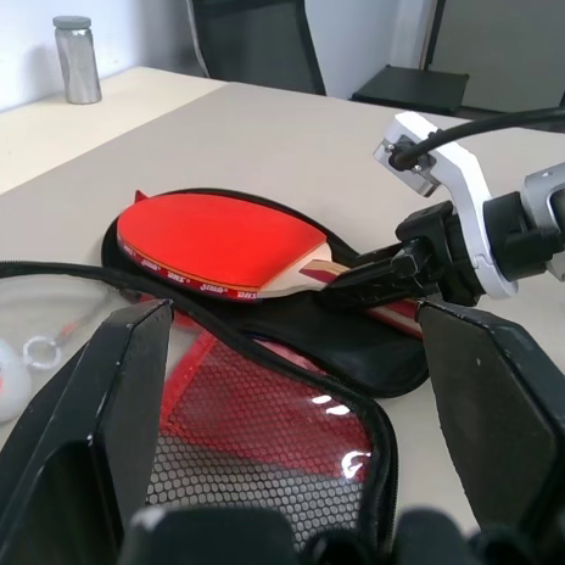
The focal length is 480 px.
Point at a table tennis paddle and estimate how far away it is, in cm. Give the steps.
Pixel: (234, 267)
Edge pixels: (119, 220), (336, 275)
Apparent size = sqrt((336 - 119)^2 + (275 - 220)^2) = 224 px
Physical size ≈ 16.5 cm
Distance from the camera = focal length * physical size / apparent size = 480 * 16.5 / 224 = 35.4 cm
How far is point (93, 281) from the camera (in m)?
0.345
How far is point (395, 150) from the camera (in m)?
0.266
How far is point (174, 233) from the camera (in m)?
0.354
